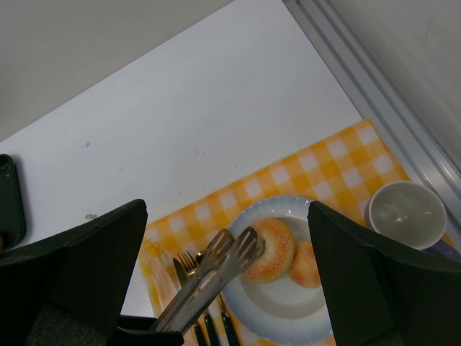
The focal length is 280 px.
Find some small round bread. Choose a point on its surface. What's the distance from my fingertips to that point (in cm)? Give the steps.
Where the fingertips would meet: at (225, 207), depth ≈ 14.9 cm
Small round bread: at (271, 266), depth ≈ 38.7 cm
Forward = object depth - fingertip depth = 38.7 - 14.9 = 23.8 cm
Right of the fingertips ≈ 5.3 cm
Down from the fingertips ≈ 11.2 cm
Straight-line distance = √(forward² + right² + down²) = √(23.8² + 5.3² + 11.2²) = 26.8 cm
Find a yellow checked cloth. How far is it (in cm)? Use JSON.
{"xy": [338, 172], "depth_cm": 45.2}
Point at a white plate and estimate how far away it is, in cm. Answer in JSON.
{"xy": [285, 313], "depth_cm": 40.9}
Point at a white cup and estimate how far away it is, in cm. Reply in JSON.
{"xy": [404, 212], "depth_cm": 40.6}
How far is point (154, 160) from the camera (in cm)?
57.2
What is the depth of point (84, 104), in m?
0.67
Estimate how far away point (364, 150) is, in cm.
44.9
